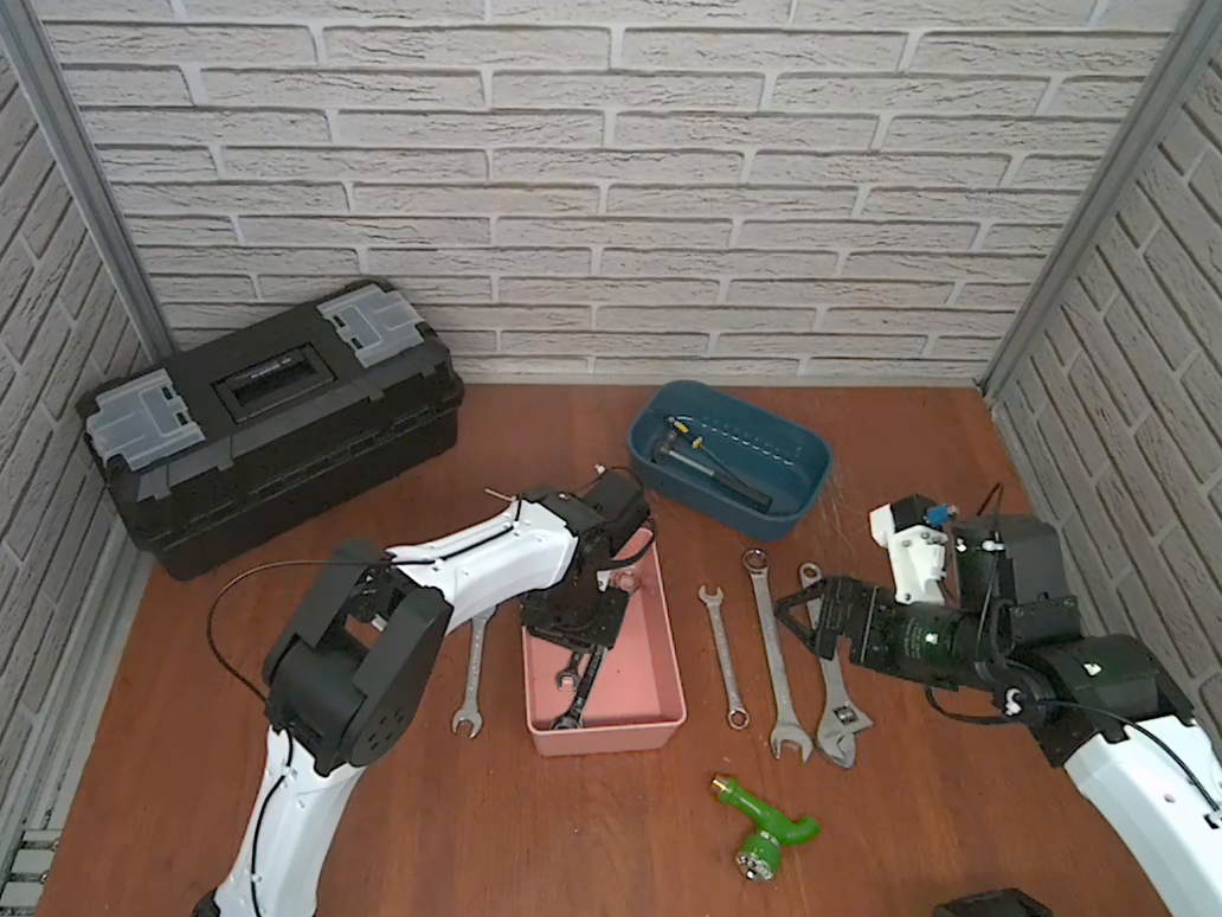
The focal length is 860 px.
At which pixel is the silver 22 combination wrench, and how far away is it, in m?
(788, 733), 0.904 m
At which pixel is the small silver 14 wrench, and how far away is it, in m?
(737, 714), 0.914 m
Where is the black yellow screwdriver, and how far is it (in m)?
(676, 421), 1.160 m
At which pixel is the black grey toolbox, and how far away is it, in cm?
(210, 450), 92.1 cm
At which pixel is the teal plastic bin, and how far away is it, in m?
(720, 457), 1.137 m
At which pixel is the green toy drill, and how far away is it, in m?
(760, 853), 0.799 m
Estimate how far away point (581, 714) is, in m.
0.913
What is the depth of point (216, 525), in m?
0.948
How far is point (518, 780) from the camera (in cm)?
87.6
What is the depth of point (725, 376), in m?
1.266
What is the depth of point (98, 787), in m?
0.873
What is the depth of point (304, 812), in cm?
58.3
